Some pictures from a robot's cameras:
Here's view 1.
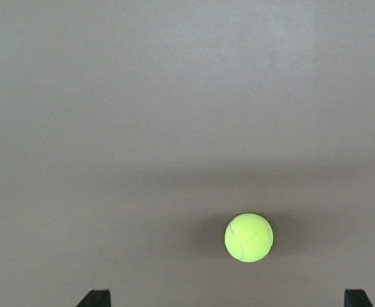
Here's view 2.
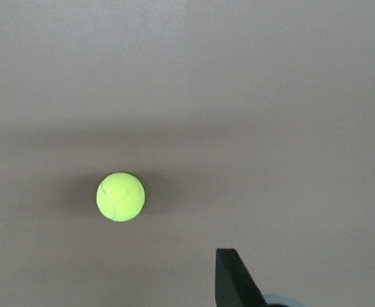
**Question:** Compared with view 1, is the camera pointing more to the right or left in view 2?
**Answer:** right

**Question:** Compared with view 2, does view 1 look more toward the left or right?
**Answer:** left

